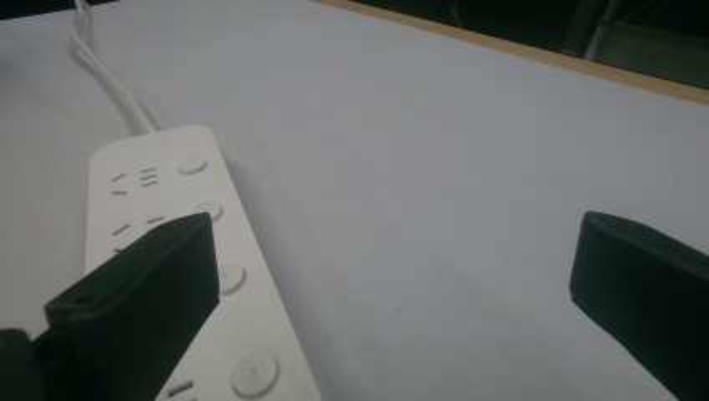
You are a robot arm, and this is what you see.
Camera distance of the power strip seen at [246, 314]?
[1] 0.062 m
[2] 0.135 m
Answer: [2] 0.135 m
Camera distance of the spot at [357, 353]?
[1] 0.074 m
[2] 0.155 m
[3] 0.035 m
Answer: [2] 0.155 m
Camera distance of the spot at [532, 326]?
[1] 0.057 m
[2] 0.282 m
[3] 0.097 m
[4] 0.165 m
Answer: [4] 0.165 m
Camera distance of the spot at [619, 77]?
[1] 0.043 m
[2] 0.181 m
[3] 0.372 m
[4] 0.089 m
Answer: [3] 0.372 m
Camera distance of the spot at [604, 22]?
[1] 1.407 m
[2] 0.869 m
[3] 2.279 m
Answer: [1] 1.407 m
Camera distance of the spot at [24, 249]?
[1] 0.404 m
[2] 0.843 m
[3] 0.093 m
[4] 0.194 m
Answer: [4] 0.194 m
